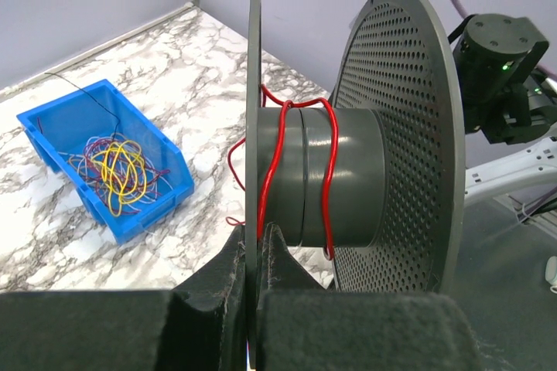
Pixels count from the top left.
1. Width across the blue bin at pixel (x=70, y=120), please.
15.4cm
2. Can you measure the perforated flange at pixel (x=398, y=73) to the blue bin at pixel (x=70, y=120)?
59.3cm
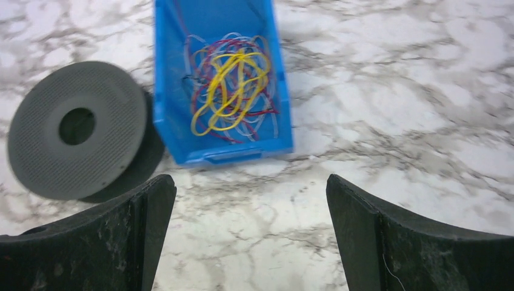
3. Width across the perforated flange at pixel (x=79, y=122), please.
19.5cm
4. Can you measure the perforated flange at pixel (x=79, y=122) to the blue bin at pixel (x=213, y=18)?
24.6cm
